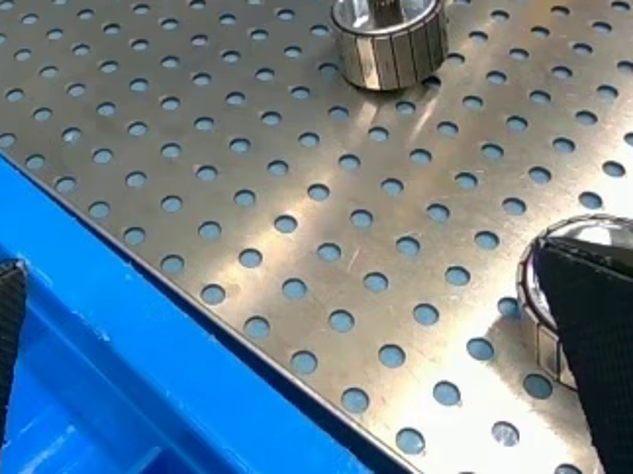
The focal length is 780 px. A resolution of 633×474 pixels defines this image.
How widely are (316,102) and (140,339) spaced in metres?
0.177

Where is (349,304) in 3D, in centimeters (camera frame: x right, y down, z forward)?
(0.9, 2.0, 23.3)

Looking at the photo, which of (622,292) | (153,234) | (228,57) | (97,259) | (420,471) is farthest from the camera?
(228,57)

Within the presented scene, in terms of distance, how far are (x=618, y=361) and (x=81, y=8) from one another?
0.955 feet

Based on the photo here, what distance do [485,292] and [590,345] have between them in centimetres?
13.9

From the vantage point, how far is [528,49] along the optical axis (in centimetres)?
30.8

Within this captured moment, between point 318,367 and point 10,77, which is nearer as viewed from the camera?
point 318,367

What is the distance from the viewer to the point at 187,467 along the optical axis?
13.7 centimetres

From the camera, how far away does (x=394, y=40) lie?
0.276 m

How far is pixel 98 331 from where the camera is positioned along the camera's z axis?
0.129m

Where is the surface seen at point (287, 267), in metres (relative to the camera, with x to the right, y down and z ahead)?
(-0.010, 0.009, 0.241)

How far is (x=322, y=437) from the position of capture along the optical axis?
12.1 centimetres

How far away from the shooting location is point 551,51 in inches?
12.08

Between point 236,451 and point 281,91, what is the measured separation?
0.640 ft

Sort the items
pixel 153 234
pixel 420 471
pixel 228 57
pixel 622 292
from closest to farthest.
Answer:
1. pixel 622 292
2. pixel 420 471
3. pixel 153 234
4. pixel 228 57

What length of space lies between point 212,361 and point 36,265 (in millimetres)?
38

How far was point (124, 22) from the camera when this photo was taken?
1.039 ft

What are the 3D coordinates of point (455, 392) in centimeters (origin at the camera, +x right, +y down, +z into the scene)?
(3.6, 4.1, 21.6)

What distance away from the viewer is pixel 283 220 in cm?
25.5

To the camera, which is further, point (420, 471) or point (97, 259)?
point (420, 471)

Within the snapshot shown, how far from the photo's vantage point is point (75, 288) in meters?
0.133

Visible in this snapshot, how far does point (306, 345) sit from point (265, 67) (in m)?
0.125

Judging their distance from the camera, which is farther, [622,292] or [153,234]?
[153,234]
